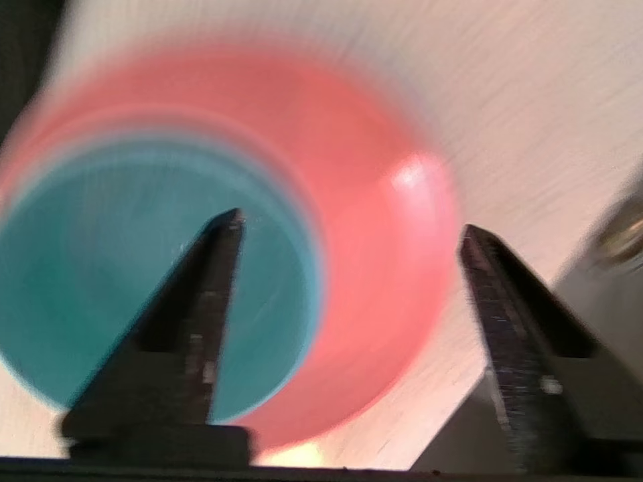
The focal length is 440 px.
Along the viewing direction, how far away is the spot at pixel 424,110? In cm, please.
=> I'd say 22.0 cm.
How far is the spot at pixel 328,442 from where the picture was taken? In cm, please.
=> The depth is 28.1 cm.
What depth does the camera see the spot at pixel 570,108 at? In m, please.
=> Roughly 0.235 m.
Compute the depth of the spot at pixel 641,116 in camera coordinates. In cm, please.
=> About 24.4 cm from the camera.
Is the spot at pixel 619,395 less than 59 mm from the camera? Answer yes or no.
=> No
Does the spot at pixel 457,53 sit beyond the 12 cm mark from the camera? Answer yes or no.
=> Yes
